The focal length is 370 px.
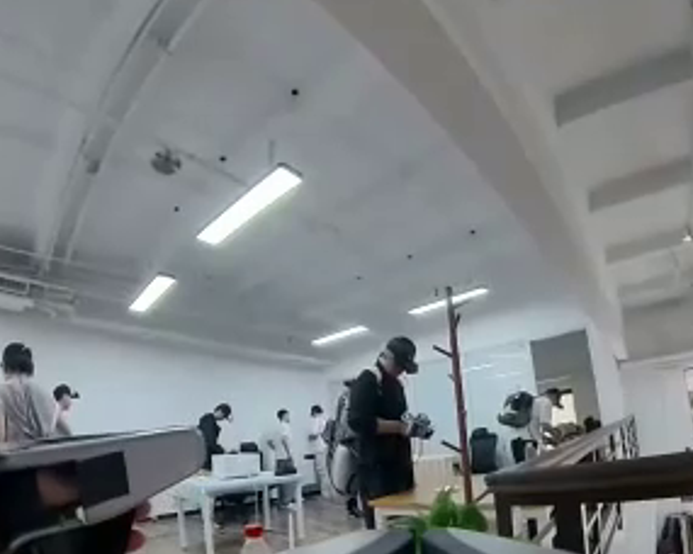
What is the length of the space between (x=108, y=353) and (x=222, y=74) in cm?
476.2

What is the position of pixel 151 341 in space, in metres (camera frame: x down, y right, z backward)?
(0.984, -3.319, -6.002)

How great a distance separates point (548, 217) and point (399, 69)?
1198mm

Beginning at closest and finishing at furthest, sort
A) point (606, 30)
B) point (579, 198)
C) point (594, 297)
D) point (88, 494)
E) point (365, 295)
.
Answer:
point (88, 494)
point (606, 30)
point (594, 297)
point (579, 198)
point (365, 295)

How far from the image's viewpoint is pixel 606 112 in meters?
2.896

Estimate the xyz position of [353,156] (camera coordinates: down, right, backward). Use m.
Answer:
(-1.194, 0.054, -3.685)

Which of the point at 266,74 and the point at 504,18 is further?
the point at 266,74

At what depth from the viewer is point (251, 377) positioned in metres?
6.763

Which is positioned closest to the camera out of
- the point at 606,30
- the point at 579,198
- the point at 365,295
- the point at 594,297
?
the point at 606,30

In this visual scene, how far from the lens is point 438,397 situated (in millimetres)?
5756

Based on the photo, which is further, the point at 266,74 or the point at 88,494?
the point at 266,74

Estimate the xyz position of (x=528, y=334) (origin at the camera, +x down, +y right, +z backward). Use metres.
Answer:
(0.831, 2.831, -5.226)

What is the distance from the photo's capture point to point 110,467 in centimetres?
13.2

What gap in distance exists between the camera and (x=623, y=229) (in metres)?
4.382

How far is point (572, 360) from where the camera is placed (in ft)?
15.300

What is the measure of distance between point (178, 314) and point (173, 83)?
13.426ft

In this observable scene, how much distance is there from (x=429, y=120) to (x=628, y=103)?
184.7 centimetres

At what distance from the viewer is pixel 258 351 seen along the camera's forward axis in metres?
6.547

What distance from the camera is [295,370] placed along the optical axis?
23.562ft

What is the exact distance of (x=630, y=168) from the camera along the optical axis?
3517 millimetres

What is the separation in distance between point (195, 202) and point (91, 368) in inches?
130.06

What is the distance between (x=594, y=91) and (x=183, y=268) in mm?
5667
